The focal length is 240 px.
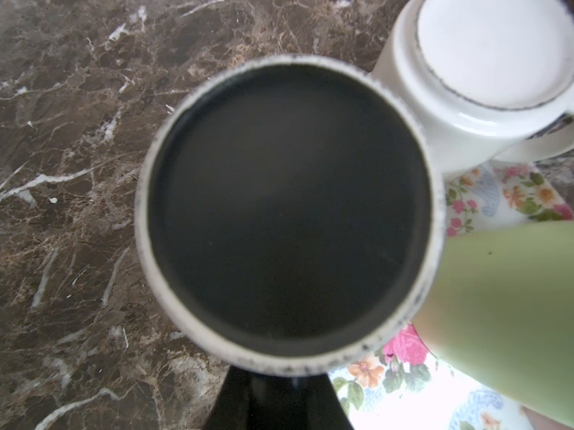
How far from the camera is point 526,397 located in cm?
10.0

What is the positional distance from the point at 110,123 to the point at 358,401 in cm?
26.9

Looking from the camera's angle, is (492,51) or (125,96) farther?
(125,96)

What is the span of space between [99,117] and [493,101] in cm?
26.4

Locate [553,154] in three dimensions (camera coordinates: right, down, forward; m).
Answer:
(0.153, -0.032, 0.146)

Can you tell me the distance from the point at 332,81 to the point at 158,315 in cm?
17.6

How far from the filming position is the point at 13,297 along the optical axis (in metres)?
0.169

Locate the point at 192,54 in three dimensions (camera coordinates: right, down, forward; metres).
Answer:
(-0.083, -0.132, 0.208)

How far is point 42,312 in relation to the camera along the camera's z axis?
167mm

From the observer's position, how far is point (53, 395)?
157 millimetres

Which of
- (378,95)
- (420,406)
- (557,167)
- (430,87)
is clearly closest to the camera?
(378,95)

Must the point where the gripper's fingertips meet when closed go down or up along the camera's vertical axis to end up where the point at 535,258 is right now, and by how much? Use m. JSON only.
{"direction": "up", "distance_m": 0.034}

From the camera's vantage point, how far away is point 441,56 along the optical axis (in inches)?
4.17

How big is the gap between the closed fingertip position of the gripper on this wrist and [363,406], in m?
0.101

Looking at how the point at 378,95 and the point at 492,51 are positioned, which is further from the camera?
the point at 492,51

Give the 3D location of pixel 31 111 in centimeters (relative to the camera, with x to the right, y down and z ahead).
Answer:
(-22.3, -8.5, 19.8)

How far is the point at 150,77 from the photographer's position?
0.204m

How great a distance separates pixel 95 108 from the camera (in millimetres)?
198

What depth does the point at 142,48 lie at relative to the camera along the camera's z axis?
0.687 ft

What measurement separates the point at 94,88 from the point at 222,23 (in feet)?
0.409

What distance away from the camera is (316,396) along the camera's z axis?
61 mm

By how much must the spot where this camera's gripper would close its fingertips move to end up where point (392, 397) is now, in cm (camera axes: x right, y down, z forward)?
(7.0, 5.7, 6.0)

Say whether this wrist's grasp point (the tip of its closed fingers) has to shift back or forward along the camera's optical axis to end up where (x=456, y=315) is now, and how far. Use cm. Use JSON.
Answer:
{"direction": "forward", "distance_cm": 3.1}

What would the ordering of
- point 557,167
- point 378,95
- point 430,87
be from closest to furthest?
1. point 378,95
2. point 430,87
3. point 557,167

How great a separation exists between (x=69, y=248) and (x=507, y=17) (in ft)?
0.954

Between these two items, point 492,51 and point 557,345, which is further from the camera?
point 492,51

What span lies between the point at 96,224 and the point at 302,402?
0.195 meters
